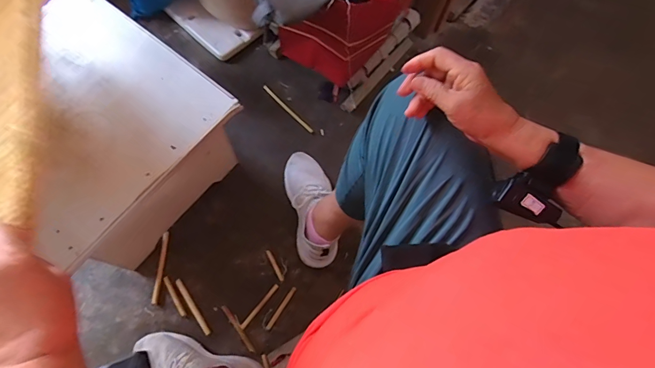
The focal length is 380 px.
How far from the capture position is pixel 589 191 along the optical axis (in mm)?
400

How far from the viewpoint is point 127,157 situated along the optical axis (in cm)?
65.9

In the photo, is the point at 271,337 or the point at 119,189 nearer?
the point at 119,189

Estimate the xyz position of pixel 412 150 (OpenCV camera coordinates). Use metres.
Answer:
(0.105, -0.041, 0.475)

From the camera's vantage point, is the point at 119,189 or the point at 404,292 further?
the point at 119,189

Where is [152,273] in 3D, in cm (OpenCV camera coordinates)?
(-37.9, 19.4, 83.3)

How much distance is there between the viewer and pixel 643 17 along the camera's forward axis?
4.344 feet

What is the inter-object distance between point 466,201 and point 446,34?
82.5cm

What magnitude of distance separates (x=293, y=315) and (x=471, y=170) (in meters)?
0.53

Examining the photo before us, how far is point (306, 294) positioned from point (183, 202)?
33.4 centimetres

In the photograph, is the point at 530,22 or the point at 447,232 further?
the point at 530,22

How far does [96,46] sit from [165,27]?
0.38 metres

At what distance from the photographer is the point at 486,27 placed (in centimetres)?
113.2

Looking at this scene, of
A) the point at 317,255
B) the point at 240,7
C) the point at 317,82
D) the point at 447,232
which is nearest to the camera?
the point at 447,232

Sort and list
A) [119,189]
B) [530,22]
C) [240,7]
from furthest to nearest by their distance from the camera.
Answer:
1. [530,22]
2. [240,7]
3. [119,189]

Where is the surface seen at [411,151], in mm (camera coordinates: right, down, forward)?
(104, -40, 476)

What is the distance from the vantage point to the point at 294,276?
0.85 metres

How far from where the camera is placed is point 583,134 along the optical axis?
1.37m

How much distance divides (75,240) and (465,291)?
0.59m

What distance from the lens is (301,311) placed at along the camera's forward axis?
832 mm

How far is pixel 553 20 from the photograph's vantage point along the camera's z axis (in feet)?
4.42

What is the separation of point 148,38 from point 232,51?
11.65 inches

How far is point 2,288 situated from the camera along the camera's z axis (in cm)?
27.2
